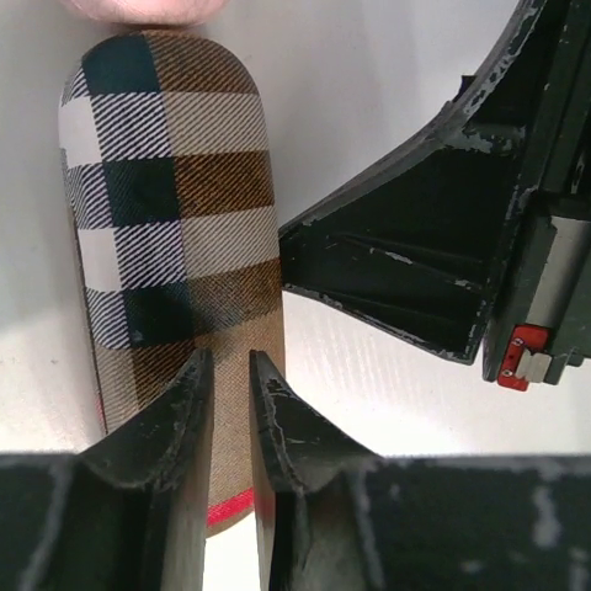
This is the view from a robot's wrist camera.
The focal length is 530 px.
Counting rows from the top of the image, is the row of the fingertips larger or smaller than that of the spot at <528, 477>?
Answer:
smaller
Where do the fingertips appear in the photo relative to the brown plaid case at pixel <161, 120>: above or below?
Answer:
below
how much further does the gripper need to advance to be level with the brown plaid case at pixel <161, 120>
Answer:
approximately 3.9 centimeters
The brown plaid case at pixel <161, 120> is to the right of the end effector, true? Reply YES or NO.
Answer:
NO
